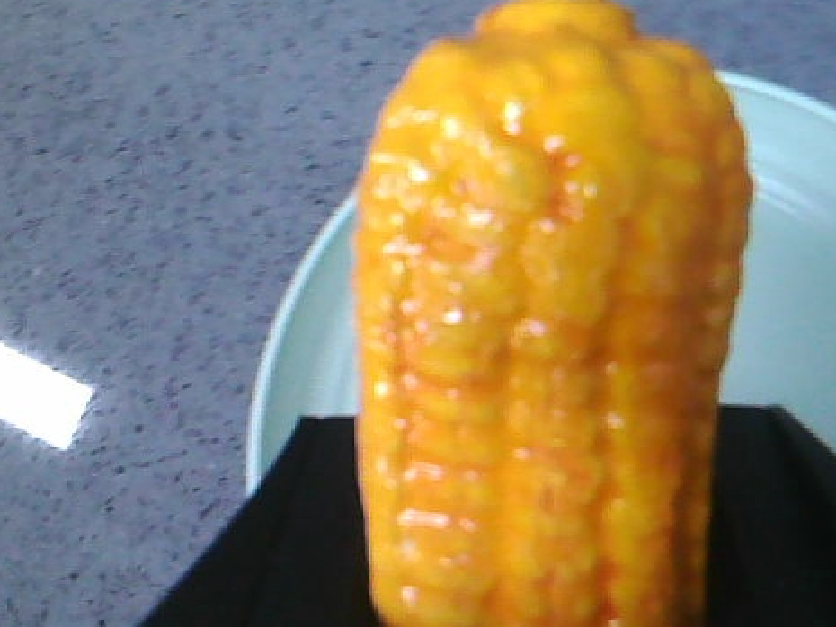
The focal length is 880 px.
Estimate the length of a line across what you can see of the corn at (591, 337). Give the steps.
Physical span ~ 3.5 cm
Edges: (360, 337), (727, 337)
Span in the image = 727 - 360 = 367 px
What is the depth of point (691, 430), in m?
0.083
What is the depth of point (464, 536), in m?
0.080
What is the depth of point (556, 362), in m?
0.078
